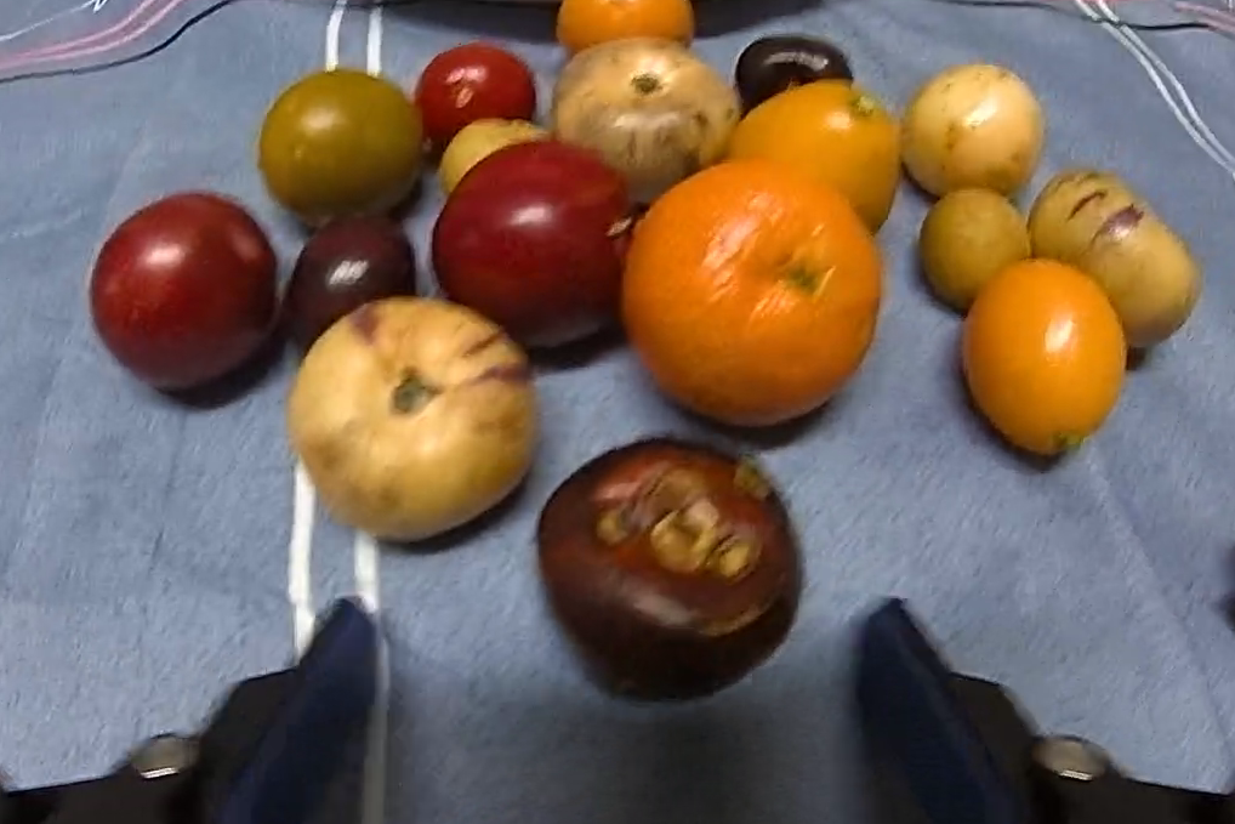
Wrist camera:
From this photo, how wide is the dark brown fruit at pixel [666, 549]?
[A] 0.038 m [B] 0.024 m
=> A
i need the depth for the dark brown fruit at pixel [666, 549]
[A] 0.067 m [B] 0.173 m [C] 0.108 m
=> C
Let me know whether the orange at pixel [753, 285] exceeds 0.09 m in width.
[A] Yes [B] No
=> B
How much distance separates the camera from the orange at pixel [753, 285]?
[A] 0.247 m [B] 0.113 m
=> B
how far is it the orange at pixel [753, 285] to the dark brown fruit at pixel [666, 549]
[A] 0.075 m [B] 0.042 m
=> B
